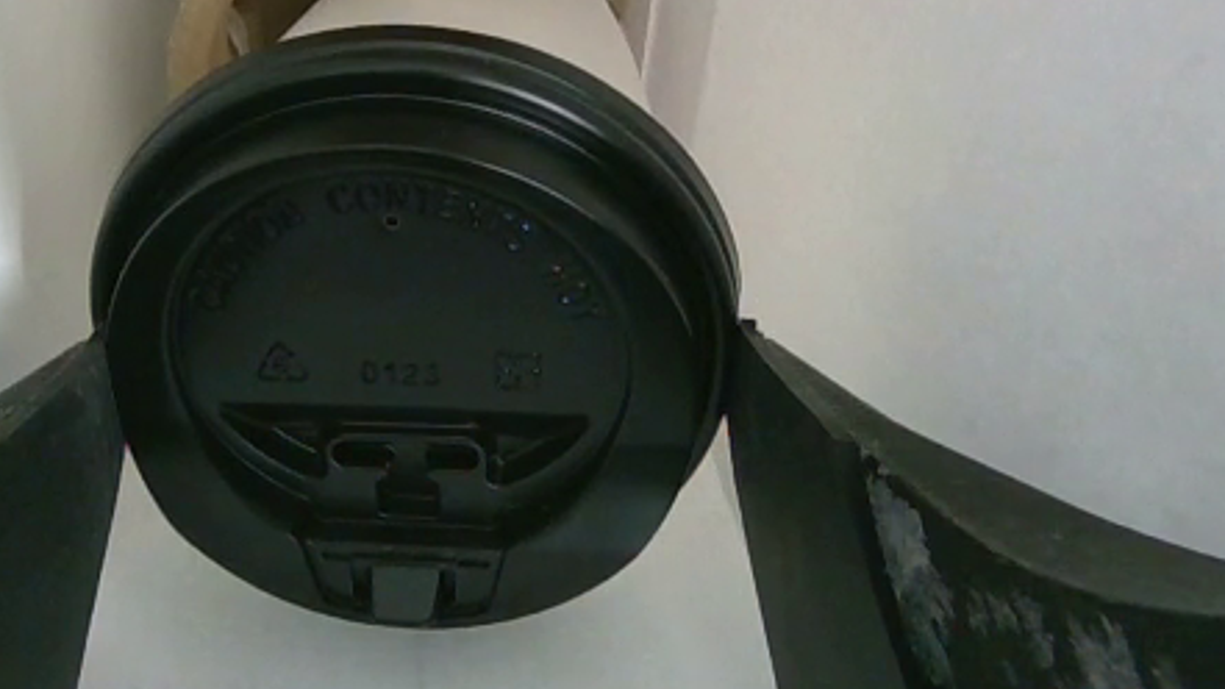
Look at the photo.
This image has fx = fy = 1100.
Q: Guess how far the black lid is from the lens. In centimetres, please.
A: 13 centimeters
Q: Width of the black lid please. In centimetres, please.
A: 8 centimeters
